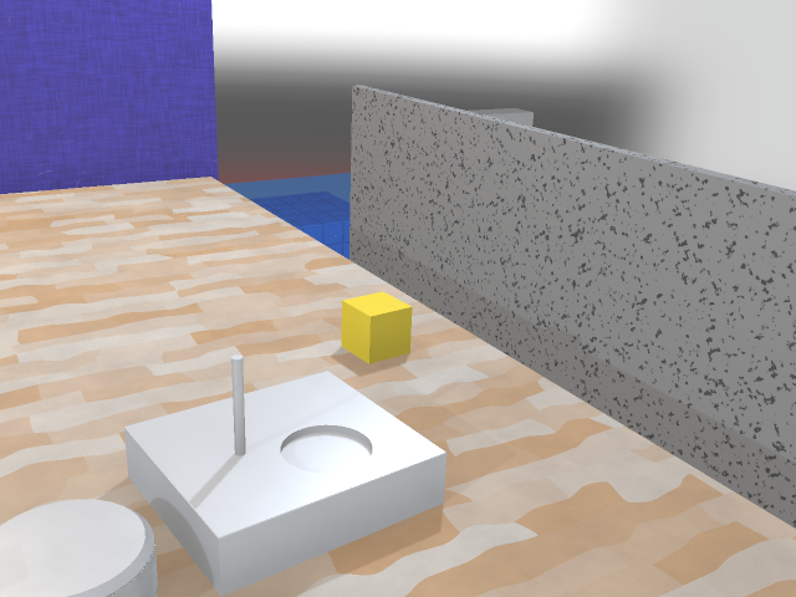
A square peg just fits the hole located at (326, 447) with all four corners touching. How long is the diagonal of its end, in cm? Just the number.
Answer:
5
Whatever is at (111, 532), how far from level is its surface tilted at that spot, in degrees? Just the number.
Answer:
0
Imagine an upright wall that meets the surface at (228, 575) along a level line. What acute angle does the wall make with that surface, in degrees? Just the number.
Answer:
0
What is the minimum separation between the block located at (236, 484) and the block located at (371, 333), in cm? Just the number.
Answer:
9
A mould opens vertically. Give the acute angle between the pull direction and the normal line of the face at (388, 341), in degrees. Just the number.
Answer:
90
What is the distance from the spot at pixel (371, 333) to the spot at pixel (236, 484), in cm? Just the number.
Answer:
24
